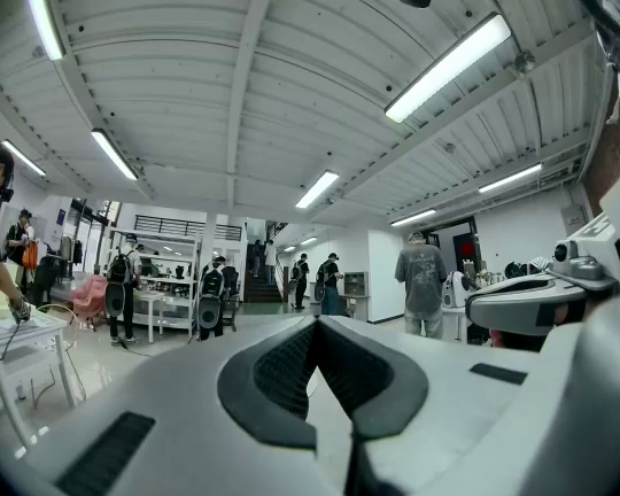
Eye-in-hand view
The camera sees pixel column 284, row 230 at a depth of 532.8 centimetres.
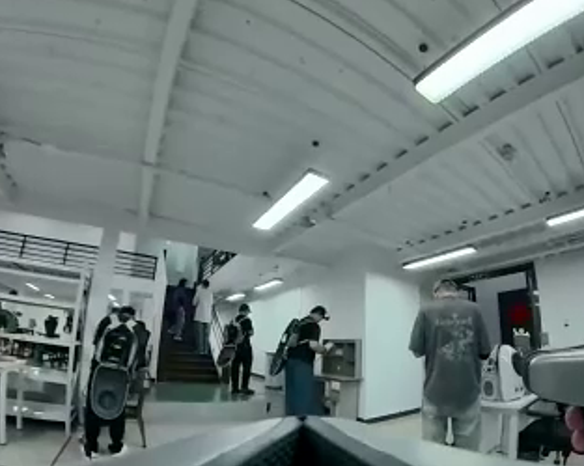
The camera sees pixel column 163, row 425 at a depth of 279.8 centimetres.
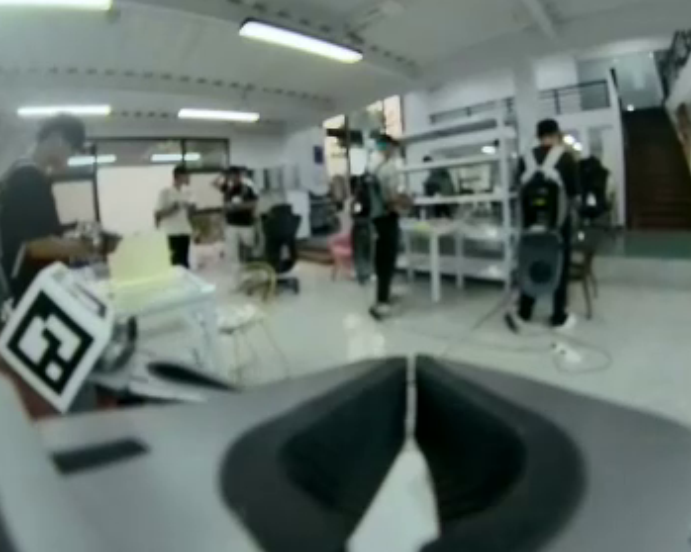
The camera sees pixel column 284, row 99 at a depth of 414.3 centimetres.
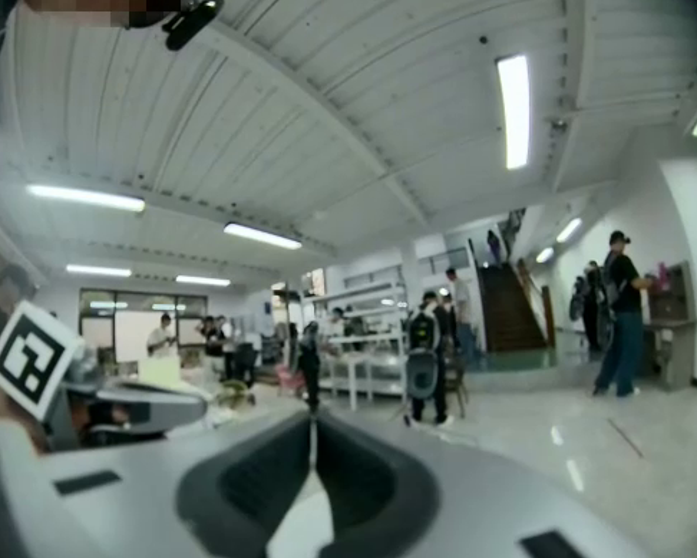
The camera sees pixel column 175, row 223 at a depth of 249.0 centimetres.
